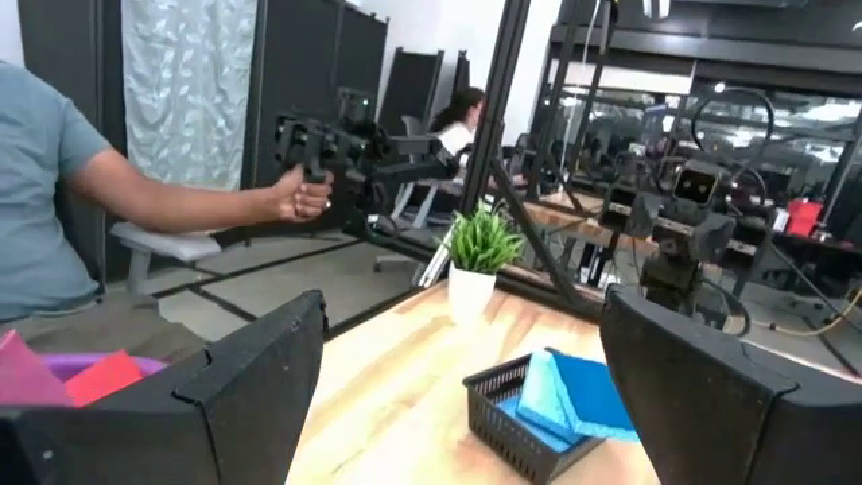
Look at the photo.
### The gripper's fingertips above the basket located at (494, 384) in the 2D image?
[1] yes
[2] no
1

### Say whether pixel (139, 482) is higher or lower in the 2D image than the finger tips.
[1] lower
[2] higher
1

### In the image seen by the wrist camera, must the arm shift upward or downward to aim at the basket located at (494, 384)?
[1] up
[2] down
2

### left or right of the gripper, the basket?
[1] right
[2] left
1

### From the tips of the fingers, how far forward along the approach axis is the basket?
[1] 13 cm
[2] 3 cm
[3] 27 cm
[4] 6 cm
3

